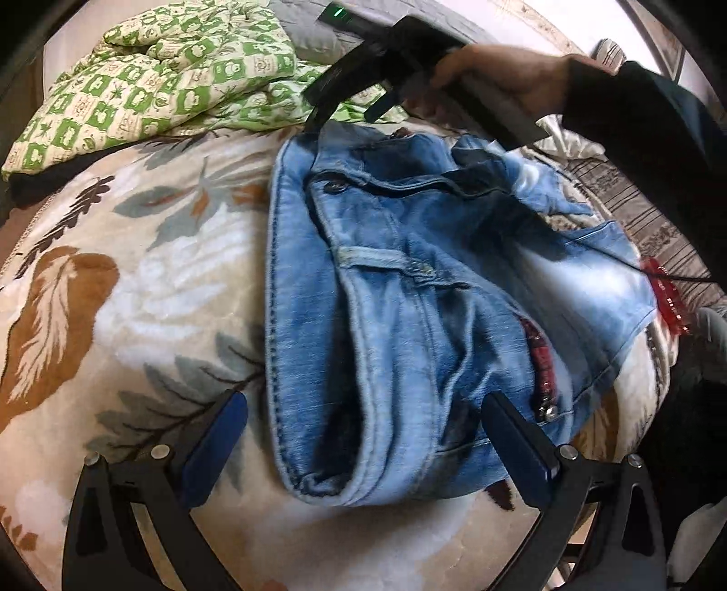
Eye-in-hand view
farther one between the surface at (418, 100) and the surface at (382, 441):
The surface at (418, 100)
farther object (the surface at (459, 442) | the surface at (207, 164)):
The surface at (207, 164)
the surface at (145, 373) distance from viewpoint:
10.4 cm
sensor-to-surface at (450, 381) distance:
11.3 cm
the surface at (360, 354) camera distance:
10.0 cm
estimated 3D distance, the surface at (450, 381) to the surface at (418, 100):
21.3 cm
